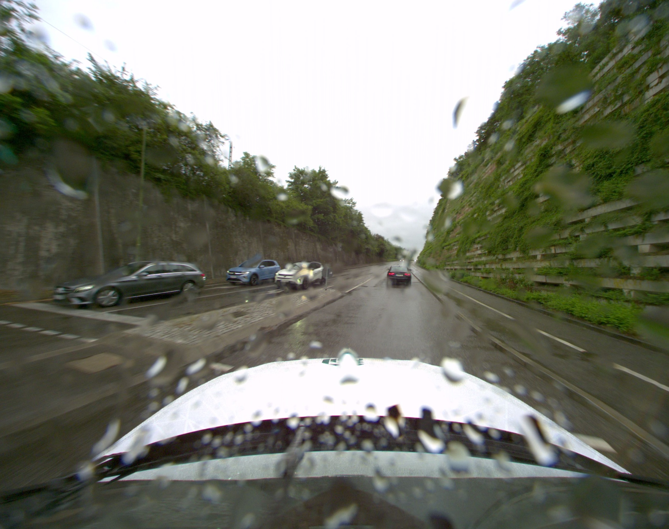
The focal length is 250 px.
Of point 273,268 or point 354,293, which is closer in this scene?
point 354,293

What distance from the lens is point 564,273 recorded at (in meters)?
8.61

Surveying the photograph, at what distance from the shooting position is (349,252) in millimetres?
48514

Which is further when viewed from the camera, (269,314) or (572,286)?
(572,286)

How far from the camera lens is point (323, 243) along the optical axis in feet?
119

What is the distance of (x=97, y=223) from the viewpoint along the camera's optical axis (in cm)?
1118

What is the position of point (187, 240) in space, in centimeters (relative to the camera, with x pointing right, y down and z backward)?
(-929, -139, -1536)

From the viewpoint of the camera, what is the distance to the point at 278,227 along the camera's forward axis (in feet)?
84.4

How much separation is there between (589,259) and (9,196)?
21.1 m

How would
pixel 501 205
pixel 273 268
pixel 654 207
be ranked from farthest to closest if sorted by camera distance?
pixel 501 205 → pixel 273 268 → pixel 654 207

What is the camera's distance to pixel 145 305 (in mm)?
8372

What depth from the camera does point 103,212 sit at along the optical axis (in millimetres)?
11425

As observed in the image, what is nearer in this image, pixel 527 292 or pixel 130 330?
pixel 130 330

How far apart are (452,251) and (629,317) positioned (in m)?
25.5

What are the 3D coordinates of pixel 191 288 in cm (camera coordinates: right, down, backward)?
(-640, 109, -1083)

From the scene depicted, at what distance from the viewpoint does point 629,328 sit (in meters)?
5.42

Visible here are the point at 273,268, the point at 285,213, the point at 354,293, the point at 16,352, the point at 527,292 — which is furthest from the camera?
the point at 285,213

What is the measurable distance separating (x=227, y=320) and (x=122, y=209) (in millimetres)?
10971

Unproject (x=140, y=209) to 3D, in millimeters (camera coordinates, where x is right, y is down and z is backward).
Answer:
(-9801, -2602, -12371)

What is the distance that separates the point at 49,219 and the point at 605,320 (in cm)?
1916

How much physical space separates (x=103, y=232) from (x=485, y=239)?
2298 cm

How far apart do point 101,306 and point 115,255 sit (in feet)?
15.5

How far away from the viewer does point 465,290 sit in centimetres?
1338
